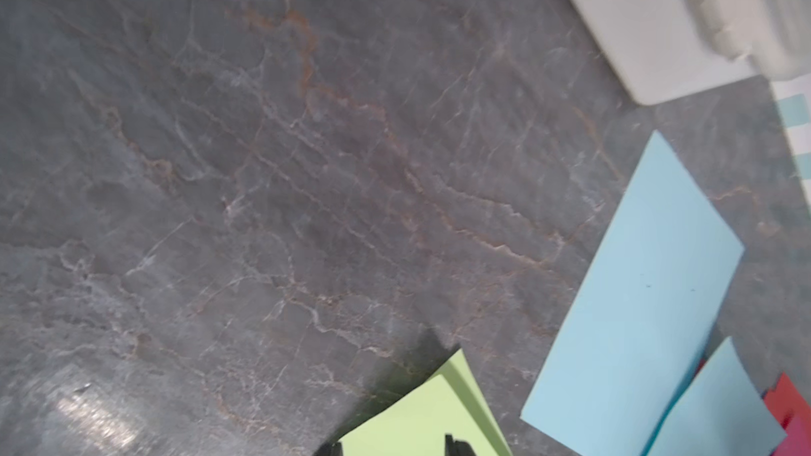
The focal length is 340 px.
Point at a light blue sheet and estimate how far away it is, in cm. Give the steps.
Position in the image: (635, 330)
Opposite edges: (578, 453), (701, 192)
Apparent span = √((701 - 578)² + (453 - 192)²) = 289 px
Real span ≈ 20.8 cm
Distance from the camera = focal length × real span / apparent span = 340 × 20.8 / 289 = 24.5 cm
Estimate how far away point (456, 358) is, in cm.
19.0
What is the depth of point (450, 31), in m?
0.17
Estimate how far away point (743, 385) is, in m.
0.29
